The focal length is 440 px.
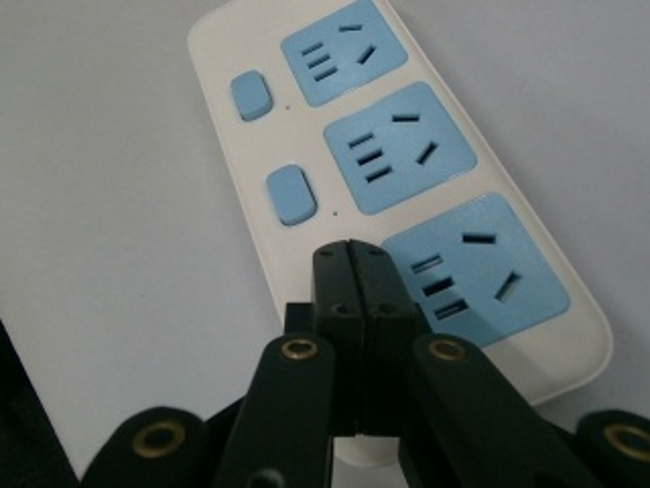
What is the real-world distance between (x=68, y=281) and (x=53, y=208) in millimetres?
38

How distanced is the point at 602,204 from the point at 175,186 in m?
0.150

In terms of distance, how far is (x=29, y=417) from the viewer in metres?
0.263

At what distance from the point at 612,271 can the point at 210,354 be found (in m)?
0.126

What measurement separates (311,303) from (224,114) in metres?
0.086

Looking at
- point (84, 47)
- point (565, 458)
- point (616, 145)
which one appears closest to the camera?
point (565, 458)

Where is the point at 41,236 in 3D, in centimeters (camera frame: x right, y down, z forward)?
(-12.3, -0.3, 18.4)

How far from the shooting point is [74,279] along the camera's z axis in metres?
0.172

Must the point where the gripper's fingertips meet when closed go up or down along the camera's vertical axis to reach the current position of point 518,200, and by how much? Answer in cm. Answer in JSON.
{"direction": "up", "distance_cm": 1.7}

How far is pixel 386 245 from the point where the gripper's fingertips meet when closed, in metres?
0.015

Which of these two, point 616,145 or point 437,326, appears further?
point 616,145

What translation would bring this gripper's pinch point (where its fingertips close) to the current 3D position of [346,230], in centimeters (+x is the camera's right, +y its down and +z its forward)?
(0.3, -1.0, 0.8)

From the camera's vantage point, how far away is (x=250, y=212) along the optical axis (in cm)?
13.1

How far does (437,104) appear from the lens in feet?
0.419

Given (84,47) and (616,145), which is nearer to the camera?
(616,145)

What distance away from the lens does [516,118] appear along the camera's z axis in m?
0.153

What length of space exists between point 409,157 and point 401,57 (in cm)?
3.5

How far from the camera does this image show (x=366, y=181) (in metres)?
0.124

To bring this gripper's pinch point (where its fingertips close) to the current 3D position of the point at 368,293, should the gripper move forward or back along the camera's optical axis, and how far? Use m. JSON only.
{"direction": "back", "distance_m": 0.034}

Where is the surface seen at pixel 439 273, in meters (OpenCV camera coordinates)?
(0.028, 0.007, 0.110)

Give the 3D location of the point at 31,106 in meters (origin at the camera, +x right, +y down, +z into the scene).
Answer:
(-0.150, -0.070, 0.217)

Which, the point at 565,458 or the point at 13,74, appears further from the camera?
the point at 13,74

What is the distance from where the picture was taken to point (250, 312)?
0.149 m

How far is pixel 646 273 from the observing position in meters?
0.128

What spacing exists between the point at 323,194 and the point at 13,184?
0.542 ft

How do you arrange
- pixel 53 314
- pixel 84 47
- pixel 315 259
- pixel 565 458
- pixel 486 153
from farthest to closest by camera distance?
pixel 84 47 → pixel 53 314 → pixel 486 153 → pixel 315 259 → pixel 565 458

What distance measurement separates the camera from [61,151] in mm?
200
